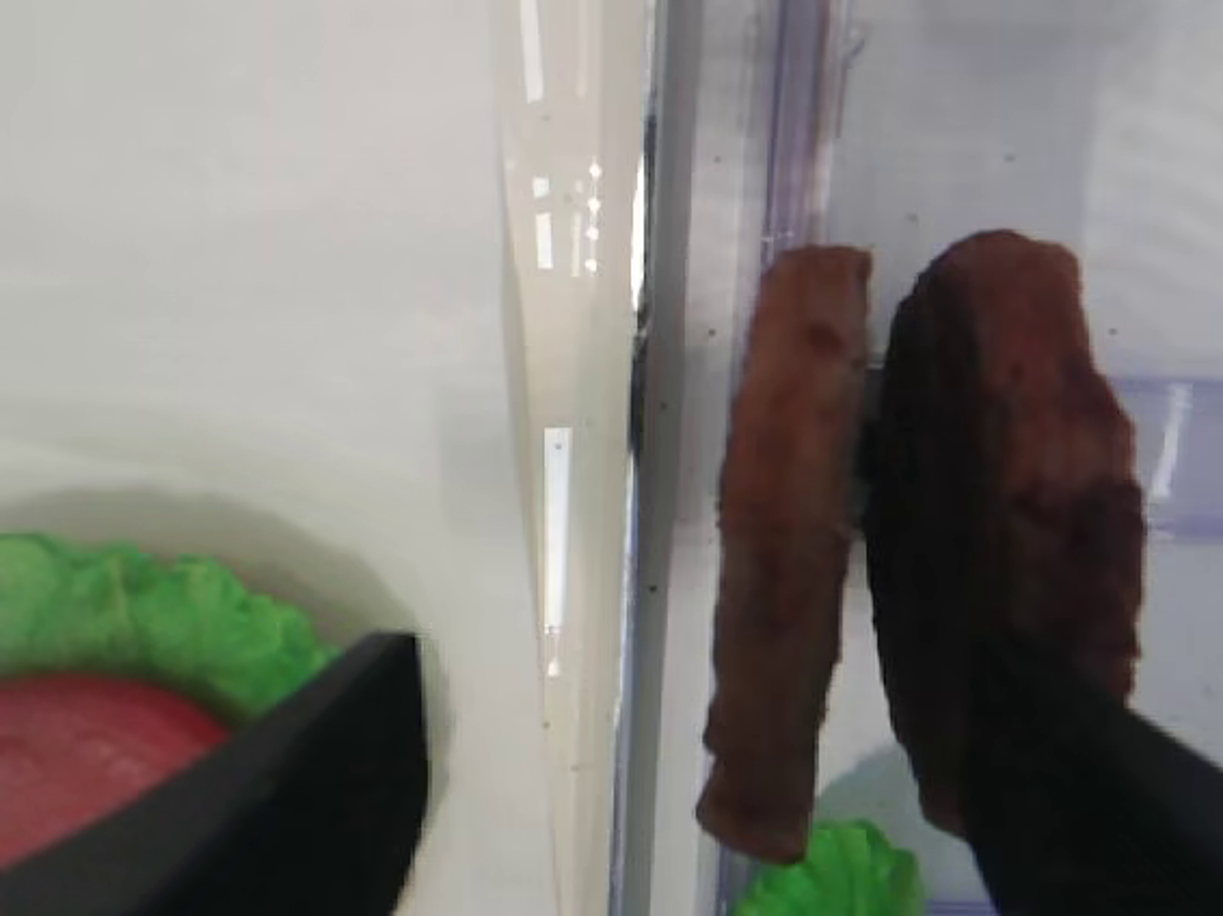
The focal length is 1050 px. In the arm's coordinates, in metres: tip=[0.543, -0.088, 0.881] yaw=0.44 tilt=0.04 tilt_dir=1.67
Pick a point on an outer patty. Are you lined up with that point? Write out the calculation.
Outer patty: pixel (1005, 478)
Spot straight below the gripper: (691, 644)
Error right in the image ~ 0.037 m
Error up in the image ~ 0.025 m
Image right, in the arm's axes = (cos(yaw), sin(yaw)) = (cos(0.44), sin(0.44)) = (0.905, 0.426)
Image up, in the arm's axes = (-sin(yaw), cos(yaw)) = (-0.426, 0.905)
Move = error right * image right + error up * image up = 0.037 * (0.905, 0.426) + 0.025 * (-0.426, 0.905) = (0.023, 0.038) m
Goal = tip + move = (0.543, -0.088) + (0.023, 0.038) = (0.566, -0.050) m
Length of the move = sqrt(0.023**2 + 0.038**2) = 0.044 m
Lined up (within 0.02 m)? 0.044 >= 0.02, so no
